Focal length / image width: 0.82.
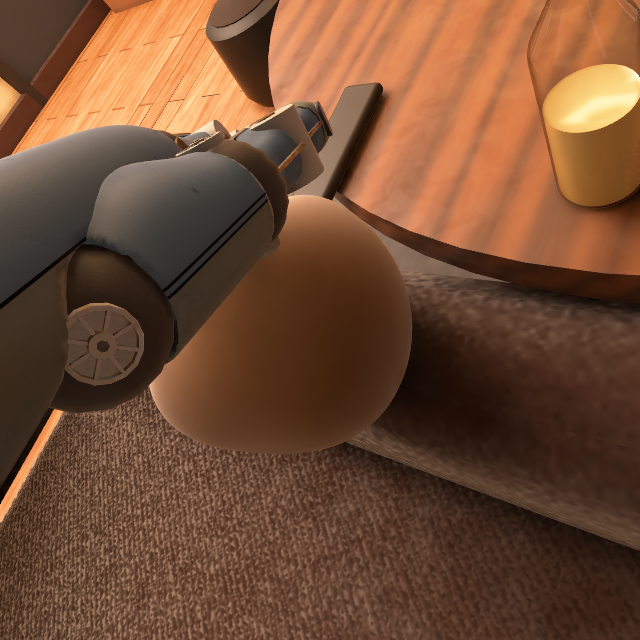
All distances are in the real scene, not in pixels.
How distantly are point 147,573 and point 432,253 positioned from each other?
515mm

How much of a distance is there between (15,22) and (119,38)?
66.7 cm

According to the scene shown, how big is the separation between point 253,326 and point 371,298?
0.252 feet

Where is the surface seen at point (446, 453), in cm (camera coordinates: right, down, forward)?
(10.3, 10.9, 43.1)

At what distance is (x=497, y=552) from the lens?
1.535ft

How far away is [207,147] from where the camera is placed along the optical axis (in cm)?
16.3

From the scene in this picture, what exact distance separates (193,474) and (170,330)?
606 mm

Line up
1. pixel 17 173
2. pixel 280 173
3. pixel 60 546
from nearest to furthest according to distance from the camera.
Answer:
pixel 17 173
pixel 280 173
pixel 60 546

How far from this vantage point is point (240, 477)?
0.642m

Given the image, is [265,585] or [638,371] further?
[265,585]

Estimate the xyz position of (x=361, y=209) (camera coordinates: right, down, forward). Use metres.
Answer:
(0.041, -0.108, 0.514)

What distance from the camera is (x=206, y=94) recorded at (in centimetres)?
246.8

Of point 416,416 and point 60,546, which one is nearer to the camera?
point 416,416

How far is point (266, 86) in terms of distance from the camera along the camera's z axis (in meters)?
2.014

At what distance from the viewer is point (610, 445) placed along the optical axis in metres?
0.341

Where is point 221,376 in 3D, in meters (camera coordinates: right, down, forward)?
(-0.061, 0.035, 0.324)

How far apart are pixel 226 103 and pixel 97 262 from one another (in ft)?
8.015

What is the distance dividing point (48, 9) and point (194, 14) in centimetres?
129.8

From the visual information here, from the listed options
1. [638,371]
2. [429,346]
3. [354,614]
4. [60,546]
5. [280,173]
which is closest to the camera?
[280,173]

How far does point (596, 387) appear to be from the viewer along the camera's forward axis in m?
0.351

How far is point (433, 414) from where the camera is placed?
0.422 metres

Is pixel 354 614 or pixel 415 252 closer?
pixel 354 614

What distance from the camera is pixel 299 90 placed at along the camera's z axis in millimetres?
653
